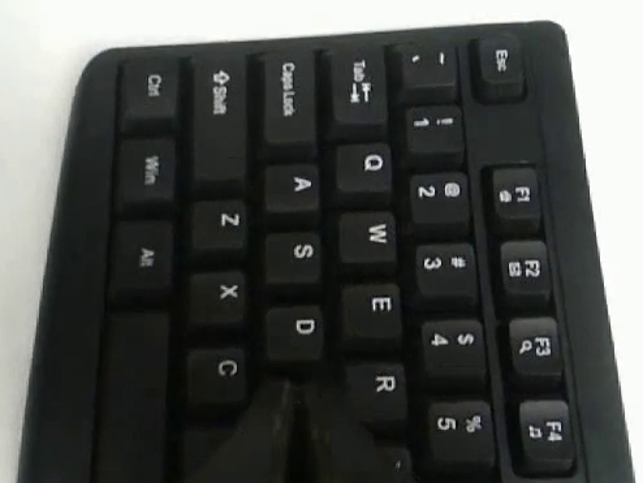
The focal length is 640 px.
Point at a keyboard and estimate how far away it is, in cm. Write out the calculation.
Pixel: (358, 207)
Edges: (42, 305), (607, 320)
Size in pixels = sqrt((607 - 42)^2 + (320 - 305)^2) = 565 px
True size: about 13.9 cm
Depth = focal length * true size / size in pixels = 640 * 13.9 / 565 = 15.7 cm
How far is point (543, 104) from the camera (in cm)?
16.8
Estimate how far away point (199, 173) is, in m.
0.166
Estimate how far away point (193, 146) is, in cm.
16.9
